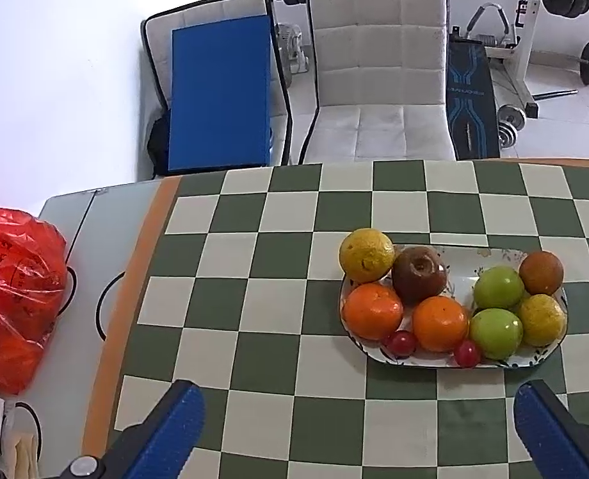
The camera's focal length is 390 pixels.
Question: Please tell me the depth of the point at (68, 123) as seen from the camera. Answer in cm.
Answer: approximately 79.2 cm

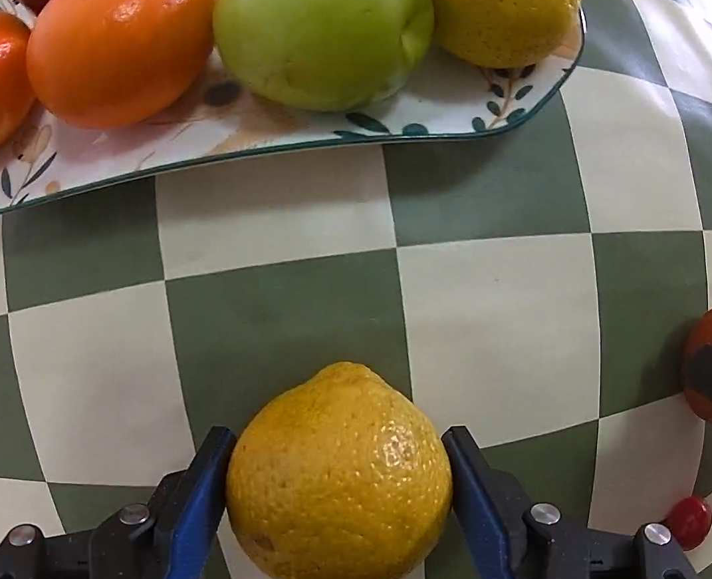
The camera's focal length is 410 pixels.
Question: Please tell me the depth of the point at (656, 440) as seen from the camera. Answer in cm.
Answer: approximately 14.2 cm

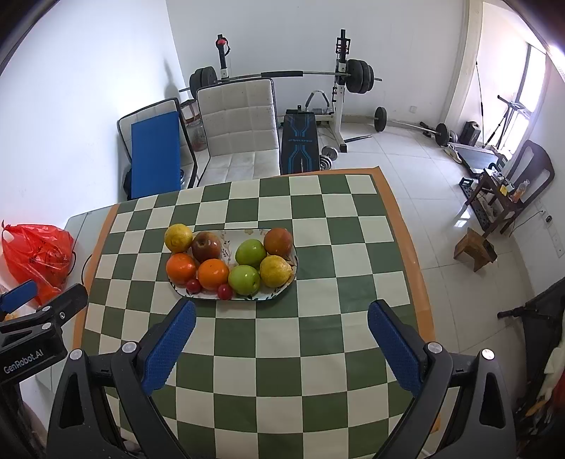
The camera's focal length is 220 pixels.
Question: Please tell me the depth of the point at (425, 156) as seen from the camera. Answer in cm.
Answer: approximately 175.9 cm

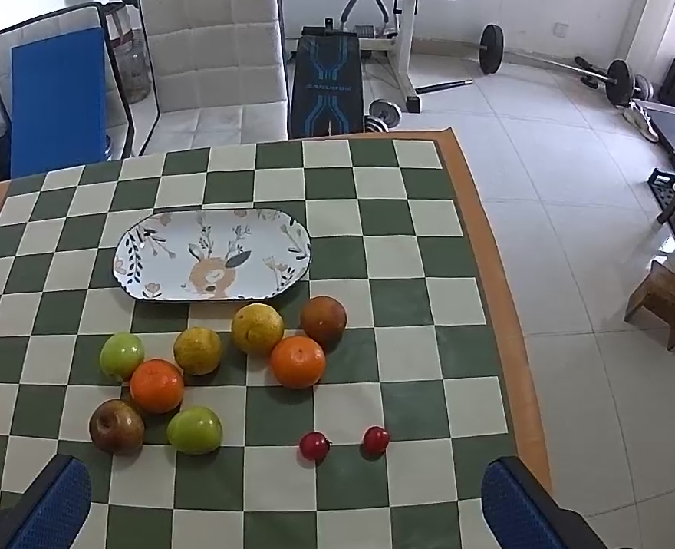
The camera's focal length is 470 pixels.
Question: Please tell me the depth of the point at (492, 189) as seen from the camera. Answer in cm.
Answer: approximately 180.4 cm

